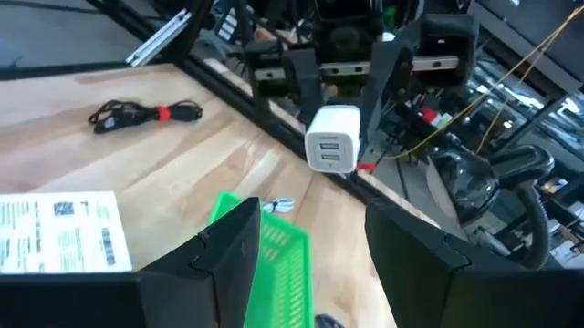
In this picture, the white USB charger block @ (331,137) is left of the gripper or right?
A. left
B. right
B.
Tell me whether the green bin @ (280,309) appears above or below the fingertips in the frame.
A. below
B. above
A.
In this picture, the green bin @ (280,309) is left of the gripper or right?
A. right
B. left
B.
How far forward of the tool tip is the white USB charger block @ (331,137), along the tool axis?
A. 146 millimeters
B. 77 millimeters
B.
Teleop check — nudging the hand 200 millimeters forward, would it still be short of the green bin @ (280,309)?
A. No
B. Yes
A.
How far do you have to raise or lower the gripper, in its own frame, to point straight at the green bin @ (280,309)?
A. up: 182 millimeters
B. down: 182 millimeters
B.
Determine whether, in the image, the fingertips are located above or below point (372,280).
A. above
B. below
A.
